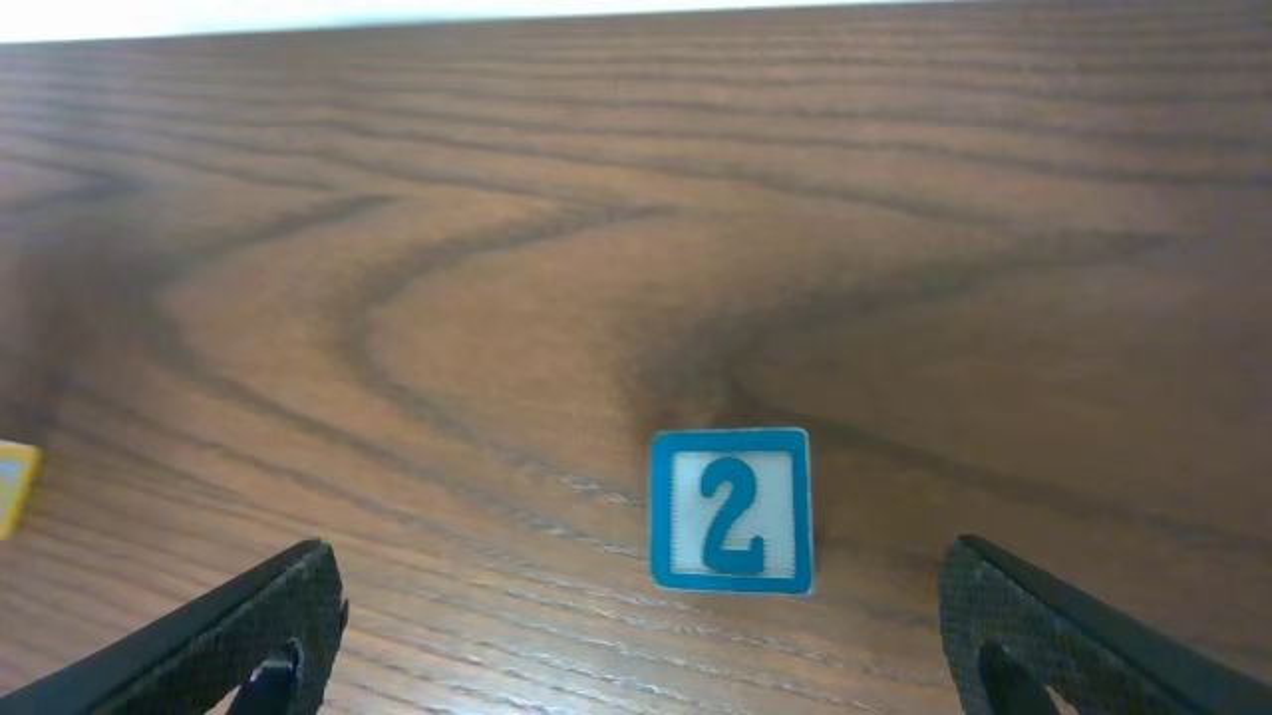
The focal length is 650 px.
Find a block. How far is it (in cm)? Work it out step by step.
Location: (730, 487)
Opposite edges: (731, 429), (731, 590)
Span in pixels = 590 - 429 = 161 px
Physical span: about 2.9 cm
Depth = focal length * physical span / span in pixels = 650 * 2.9 / 161 = 11.7 cm
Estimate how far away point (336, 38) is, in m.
0.230
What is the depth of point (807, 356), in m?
0.154
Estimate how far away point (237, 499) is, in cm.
18.8
